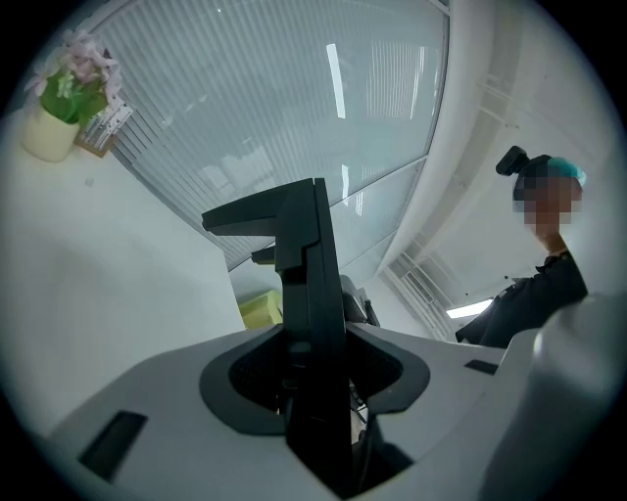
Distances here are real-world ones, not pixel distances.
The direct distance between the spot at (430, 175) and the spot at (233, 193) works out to 1725mm.
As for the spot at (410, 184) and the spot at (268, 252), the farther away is the spot at (410, 184).
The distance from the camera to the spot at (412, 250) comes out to 3090mm.
